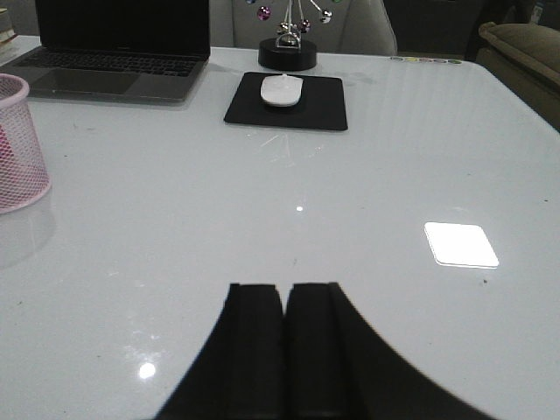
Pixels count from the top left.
**What is the depth value of the point at (181, 350)? In millimeters, please. Roughly is fine. Spell it out.**
Two hundred seventy-nine millimetres

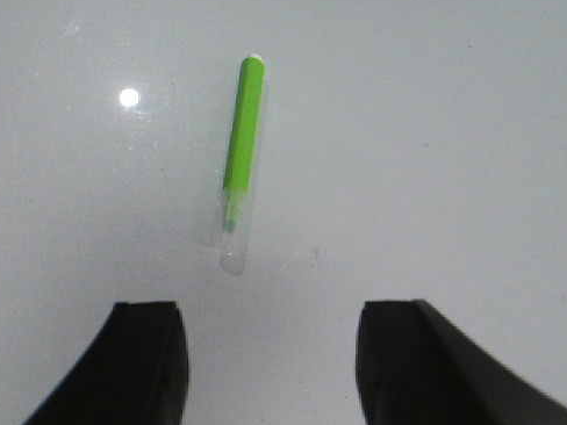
**What is the depth value of the point at (83, 207)? In millimeters, please. Roughly is fine. Spell it out.**
Three hundred forty-four millimetres

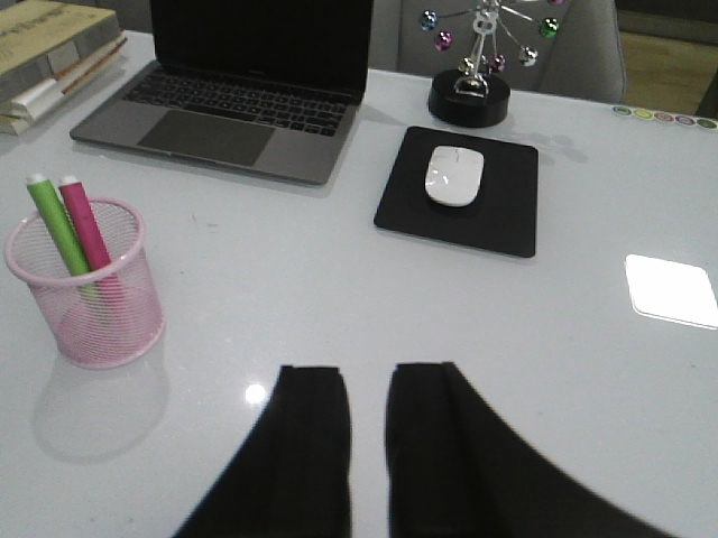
**What is the depth value of the point at (250, 81)? In millimeters, please. Roughly is fine. Spell it out.**
Seven hundred fifty-six millimetres

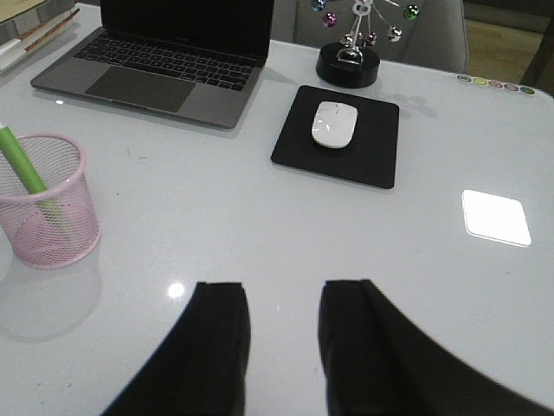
**What is the depth value of the point at (184, 354)? In millimeters, please. Roughly is fine. Spell it out.**
Eighty millimetres

